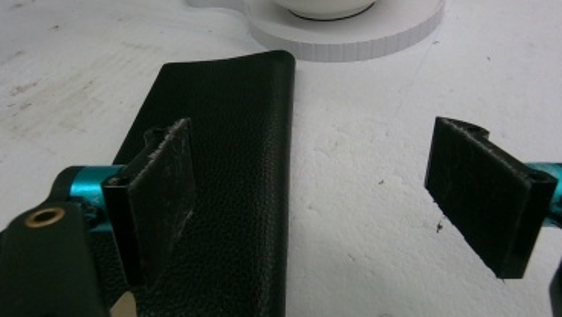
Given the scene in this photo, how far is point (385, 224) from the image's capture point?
15.0 centimetres

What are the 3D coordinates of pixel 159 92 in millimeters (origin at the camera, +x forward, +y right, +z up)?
(216, -79, 43)

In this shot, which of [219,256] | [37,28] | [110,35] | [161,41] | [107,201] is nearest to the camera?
[107,201]

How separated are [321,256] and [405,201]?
48mm

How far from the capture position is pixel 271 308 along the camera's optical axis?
0.386ft

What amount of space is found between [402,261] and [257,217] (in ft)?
0.208

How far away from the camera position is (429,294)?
0.418 ft

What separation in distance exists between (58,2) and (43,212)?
1.530 feet

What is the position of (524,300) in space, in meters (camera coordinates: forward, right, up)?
(0.121, 0.090, -0.053)

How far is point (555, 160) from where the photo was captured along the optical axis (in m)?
0.159

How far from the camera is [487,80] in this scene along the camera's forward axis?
0.205 meters

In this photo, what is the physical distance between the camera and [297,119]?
0.206m

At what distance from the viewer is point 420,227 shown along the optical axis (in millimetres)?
147

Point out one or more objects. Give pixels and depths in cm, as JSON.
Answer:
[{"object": "case", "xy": [223, 188], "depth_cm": 15.4}]

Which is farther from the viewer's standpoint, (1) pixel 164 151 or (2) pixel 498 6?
(2) pixel 498 6

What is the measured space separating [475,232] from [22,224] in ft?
0.334

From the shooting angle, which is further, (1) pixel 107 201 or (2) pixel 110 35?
(2) pixel 110 35

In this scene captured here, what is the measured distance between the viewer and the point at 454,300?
0.409 feet
